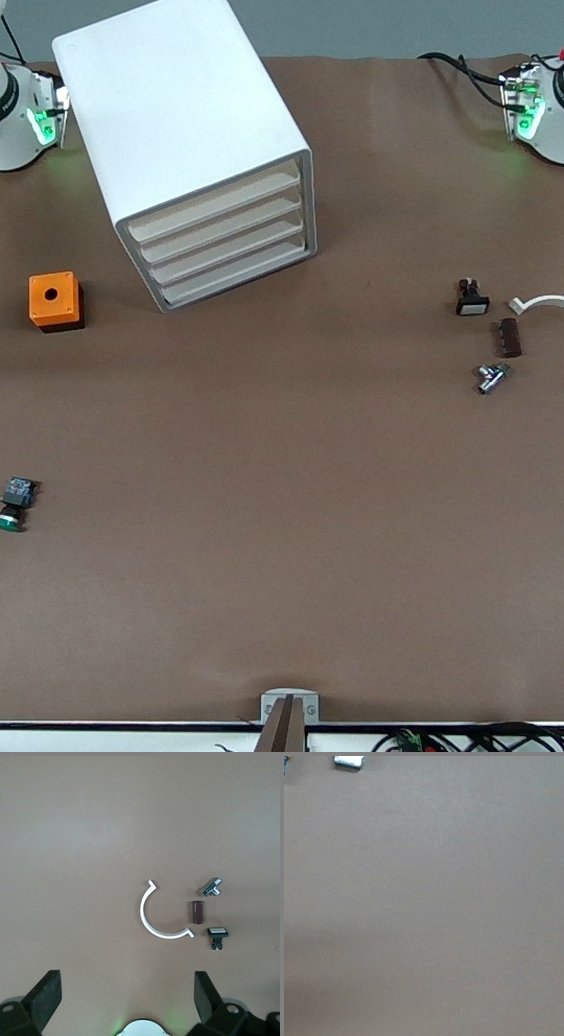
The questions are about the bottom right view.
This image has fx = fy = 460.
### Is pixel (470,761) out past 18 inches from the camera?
Yes

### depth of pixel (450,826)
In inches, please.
Maybe 24.0 inches.

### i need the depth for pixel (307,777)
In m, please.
Around 0.576 metres.

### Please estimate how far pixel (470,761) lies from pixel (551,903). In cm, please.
About 21.4 centimetres apart.

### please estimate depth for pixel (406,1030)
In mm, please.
The camera is 628 millimetres from pixel (406,1030).

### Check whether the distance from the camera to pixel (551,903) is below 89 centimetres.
Yes

